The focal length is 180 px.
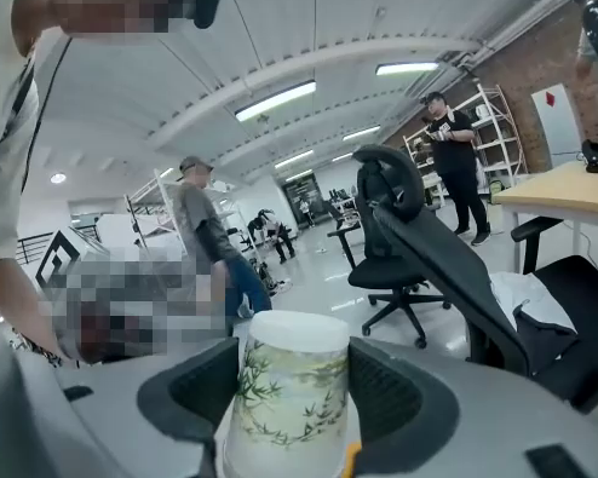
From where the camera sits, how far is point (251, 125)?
126.93 inches

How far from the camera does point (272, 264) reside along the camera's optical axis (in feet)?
14.40

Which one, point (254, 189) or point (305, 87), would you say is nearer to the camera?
point (305, 87)

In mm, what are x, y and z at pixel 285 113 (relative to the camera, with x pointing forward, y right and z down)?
(3292, -252, -2517)

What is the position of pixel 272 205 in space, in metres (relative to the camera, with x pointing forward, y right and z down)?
(5.728, -0.819, -1.081)

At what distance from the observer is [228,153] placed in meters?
3.96

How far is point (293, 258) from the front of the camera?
4.24 m

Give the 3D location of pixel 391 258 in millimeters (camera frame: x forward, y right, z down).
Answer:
(1250, 672, 133)

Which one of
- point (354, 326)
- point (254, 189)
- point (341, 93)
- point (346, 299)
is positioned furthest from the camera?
point (254, 189)

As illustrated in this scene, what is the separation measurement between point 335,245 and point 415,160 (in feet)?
11.66

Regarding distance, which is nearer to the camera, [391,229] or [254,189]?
[391,229]

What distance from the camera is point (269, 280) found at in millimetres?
2822

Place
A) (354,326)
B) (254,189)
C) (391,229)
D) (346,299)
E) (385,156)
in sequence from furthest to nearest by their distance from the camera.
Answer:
1. (254,189)
2. (346,299)
3. (354,326)
4. (385,156)
5. (391,229)

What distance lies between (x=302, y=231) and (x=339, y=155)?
8.898 feet

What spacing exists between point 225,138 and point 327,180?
334.9 centimetres

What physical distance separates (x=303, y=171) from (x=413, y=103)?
374.1cm

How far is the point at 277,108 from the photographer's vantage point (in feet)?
9.97

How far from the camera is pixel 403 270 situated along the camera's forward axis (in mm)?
925

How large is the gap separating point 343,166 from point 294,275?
4113 millimetres

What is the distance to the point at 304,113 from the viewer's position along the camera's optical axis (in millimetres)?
3553

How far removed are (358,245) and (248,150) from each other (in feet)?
10.41

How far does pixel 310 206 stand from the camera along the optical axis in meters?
5.89

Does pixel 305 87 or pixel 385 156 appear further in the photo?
pixel 305 87
